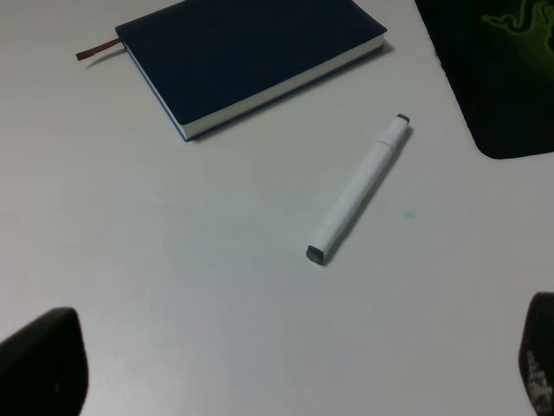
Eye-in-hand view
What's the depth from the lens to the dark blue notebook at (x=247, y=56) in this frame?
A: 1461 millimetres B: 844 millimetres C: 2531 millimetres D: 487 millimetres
D
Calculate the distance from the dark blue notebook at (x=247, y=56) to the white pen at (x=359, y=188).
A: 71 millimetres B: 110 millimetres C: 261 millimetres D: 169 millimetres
D
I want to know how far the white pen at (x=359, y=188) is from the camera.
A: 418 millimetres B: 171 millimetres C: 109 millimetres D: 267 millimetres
A
